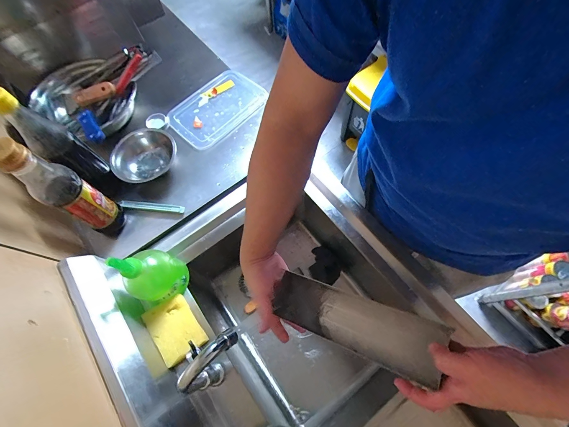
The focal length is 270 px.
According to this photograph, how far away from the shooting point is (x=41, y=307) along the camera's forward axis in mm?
350

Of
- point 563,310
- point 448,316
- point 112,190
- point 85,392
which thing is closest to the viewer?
point 85,392

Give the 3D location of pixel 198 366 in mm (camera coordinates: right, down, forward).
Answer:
(-96, 171, 304)

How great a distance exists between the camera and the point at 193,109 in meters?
0.65

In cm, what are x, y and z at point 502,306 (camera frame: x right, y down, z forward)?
(87.3, 37.1, 108.6)

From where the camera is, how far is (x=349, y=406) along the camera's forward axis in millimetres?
562

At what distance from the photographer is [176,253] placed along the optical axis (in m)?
0.55

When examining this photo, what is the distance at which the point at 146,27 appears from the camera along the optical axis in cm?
71.4

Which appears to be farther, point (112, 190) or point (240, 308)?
point (240, 308)

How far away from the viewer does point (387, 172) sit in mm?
364

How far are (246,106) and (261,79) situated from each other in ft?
4.16

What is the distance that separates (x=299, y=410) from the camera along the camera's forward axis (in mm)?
592

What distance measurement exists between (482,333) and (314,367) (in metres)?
0.36

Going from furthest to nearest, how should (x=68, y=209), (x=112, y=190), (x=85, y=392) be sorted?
(x=112, y=190)
(x=68, y=209)
(x=85, y=392)

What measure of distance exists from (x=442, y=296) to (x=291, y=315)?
392mm

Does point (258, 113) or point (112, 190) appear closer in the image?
point (112, 190)

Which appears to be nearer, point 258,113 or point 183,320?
point 183,320

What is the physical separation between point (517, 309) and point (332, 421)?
0.96m

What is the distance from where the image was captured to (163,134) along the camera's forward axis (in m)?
0.61

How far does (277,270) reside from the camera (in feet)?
1.50

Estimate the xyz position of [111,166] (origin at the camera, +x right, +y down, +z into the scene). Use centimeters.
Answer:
(-35.0, -9.5, 54.7)

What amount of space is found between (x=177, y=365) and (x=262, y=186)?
337 mm

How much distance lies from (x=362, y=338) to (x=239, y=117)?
0.53 metres
